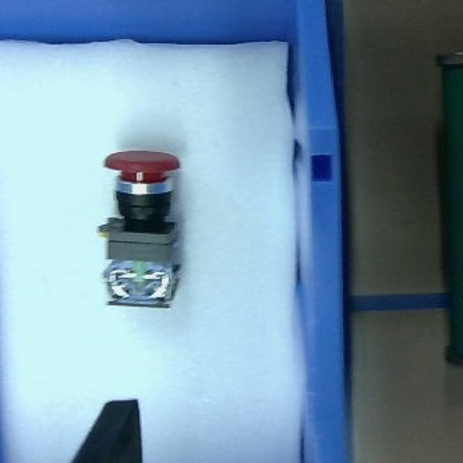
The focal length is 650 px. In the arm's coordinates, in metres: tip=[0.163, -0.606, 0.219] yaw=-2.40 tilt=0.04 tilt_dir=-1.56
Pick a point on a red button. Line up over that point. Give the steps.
Red button: at (137, 165)
Where the gripper would land: (320, 307)
Offset right in the image ≈ -0.085 m
Offset up in the image ≈ 0.054 m
Image right, in the arm's axes = (cos(yaw), sin(yaw)) = (cos(-2.40), sin(-2.40)) = (-0.737, -0.675)
Image up, in the arm's axes = (-sin(yaw), cos(yaw)) = (0.675, -0.737)
Move = offset right × image right + offset up × image up = -0.085 × (-0.737, -0.675) + 0.054 × (0.675, -0.737) = (0.099, 0.018) m
Goal = tip + move = (0.163, -0.606) + (0.099, 0.018) = (0.262, -0.588) m
Length of the move = √(0.099² + 0.018²) = 0.101 m
Lined up before moving (within 0.02 m)? 0.101 ≥ 0.02, so no
